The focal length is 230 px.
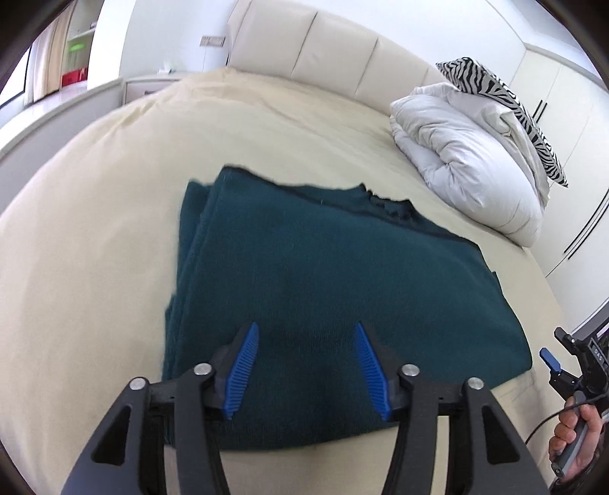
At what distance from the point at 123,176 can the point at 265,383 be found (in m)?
0.26

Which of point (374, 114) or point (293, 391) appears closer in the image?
point (293, 391)

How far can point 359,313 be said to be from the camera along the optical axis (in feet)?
0.56

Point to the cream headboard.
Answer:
(305, 50)

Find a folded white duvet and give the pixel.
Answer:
(468, 171)

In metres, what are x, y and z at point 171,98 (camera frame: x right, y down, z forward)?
(-0.346, -0.430, 0.421)

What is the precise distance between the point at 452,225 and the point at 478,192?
0.14 m

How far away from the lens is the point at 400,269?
22.4cm

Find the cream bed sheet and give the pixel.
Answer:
[95, 248]

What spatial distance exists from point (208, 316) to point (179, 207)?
122 millimetres

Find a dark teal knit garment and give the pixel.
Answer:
(324, 282)

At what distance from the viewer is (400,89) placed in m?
1.18

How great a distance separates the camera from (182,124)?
31.5 cm

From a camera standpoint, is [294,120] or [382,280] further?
[294,120]

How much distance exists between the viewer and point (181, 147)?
0.26 meters

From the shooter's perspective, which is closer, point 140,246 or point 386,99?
point 140,246

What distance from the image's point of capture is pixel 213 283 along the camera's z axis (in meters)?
0.14

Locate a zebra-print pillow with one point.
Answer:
[506,103]

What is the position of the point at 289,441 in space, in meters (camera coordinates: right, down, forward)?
(-0.008, 0.098, 0.102)

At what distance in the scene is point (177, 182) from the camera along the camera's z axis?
0.706 feet

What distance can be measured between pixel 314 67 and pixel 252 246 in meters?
1.53

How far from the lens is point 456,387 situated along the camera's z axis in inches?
2.57
